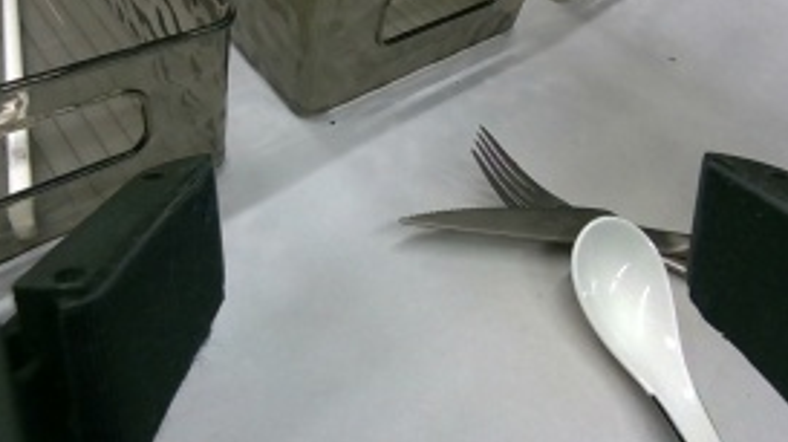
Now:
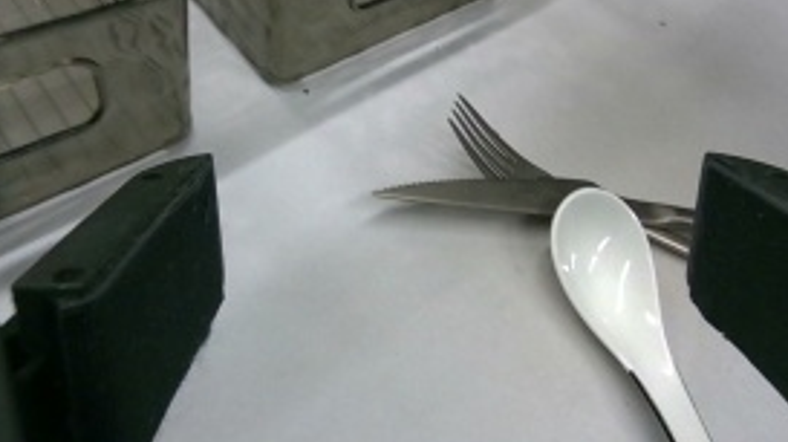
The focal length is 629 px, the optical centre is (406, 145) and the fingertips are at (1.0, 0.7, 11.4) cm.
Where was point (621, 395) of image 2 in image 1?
[643, 419]
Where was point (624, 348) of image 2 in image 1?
[645, 371]
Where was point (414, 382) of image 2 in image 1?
[440, 403]
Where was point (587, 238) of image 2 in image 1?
[606, 264]
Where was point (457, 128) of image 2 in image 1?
[480, 159]
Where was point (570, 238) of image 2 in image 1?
[590, 264]
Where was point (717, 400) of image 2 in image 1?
[738, 425]
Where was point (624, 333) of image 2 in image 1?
[645, 357]
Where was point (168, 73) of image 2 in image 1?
[205, 105]
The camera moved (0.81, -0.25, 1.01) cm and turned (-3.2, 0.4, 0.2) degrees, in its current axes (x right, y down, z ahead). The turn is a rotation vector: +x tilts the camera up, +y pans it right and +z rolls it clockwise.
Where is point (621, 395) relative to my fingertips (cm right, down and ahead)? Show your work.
Same point in image 1: (643, 419)
Lens distortion: small
With the camera's turn undone = (643, 419) rotated by (3.2, -0.4, -0.2) degrees = (634, 377)
Disparity in y = 377 - 395 = -18 px
Pixels from centre = 377 - 145 = 232 px
Depth = (focal length × move down - pixels from centre × move ahead) / disparity = (629 × (-0.25) - 232 × 1.01) / (-18) = (-157.25 - 234.32) / (-18) = -391.57 / (-18) = 21.8 cm
Right of the camera = (x - centre x) × depth / focal length = (621 - 406) × 21.8 / 629 = 7.5 cm
Down from the camera = (y - centre y) × depth / focal length = (395 - 145) × 21.8 / 629 = 8.7 cm
From the fingertips = (right, down, depth) - fingertips = (7.5, 8.7, 21.8) - (1.0, 0.7, 11.4) = (6.5, 8.0, 10.4) cm
Between the fingers? no
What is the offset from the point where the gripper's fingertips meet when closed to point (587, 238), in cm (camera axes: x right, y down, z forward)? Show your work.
Same point in image 1: (606, 264)
Lens distortion: small
With the camera's turn undone = (606, 264) rotated by (3.2, -0.4, -0.2) degrees = (600, 227)
Disparity in x = 600 - 587 = 13 px
Pixels from centre = 600 - 406 = 194 px
Depth = (focal length × move right - pixels from centre × move ahead) / disparity = (629 × 0.81 - 194 × 1.01) / 13 = (509.49 - 195.94) / 13 = 313.55 / 13 = 24.1 cm
Right of the camera = (x - centre x) × depth / focal length = (587 - 406) × 24.1 / 629 = 6.9 cm
Down from the camera = (y - centre y) × depth / focal length = (238 - 145) × 24.1 / 629 = 3.6 cm
From the fingertips = (right, down, depth) - fingertips = (6.9, 3.6, 24.1) - (1.0, 0.7, 11.4) = (5.9, 2.9, 12.7) cm
Between the fingers? no
